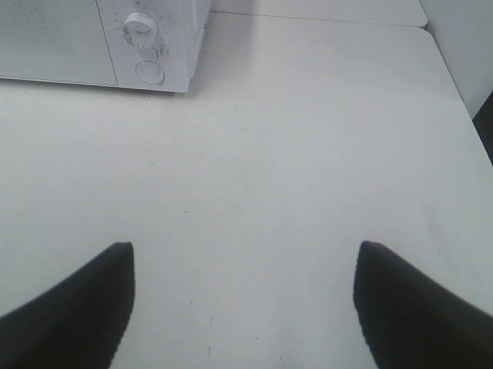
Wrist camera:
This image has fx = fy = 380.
how far forward along the tool axis is the round button @ (149, 71) relative to the finger tips
Say it as you would aloud. Answer: Forty-one centimetres.
Distance and direction, both horizontal and vertical, from the gripper's aim to the round button @ (149, 71)? Say it as you would aloud. Answer: Eleven centimetres to the left, one centimetre up.
